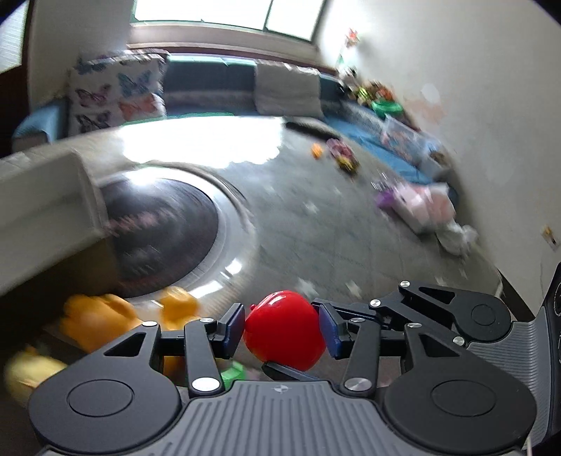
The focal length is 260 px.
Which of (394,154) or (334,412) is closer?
(334,412)

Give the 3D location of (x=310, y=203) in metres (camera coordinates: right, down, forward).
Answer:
(0.044, -0.065, 0.398)

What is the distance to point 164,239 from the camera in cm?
28.0

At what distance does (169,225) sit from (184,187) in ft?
0.283

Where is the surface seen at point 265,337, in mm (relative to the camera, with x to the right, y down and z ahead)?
(-10, 55, 149)

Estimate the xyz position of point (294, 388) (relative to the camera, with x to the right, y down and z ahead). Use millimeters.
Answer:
(3, 37, 61)

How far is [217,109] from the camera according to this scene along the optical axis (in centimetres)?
163.2

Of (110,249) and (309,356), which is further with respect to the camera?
(110,249)

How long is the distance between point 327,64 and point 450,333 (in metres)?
3.058

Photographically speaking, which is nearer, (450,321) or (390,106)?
(450,321)

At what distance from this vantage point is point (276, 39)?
209.6 cm

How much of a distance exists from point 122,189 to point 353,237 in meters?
0.345

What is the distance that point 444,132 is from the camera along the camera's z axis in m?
1.597

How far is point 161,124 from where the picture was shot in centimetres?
50.4

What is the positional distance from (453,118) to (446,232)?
172.2cm

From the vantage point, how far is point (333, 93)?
2.090m

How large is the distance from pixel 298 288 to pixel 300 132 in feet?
1.663

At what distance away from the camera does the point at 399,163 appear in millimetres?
1639

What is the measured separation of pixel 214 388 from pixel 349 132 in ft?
6.887

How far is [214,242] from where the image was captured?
295 mm

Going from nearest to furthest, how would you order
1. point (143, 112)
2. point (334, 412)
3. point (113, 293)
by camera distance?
point (334, 412)
point (113, 293)
point (143, 112)

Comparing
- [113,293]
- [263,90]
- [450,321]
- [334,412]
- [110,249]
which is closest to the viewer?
[334,412]

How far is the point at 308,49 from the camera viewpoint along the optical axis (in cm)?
233.6
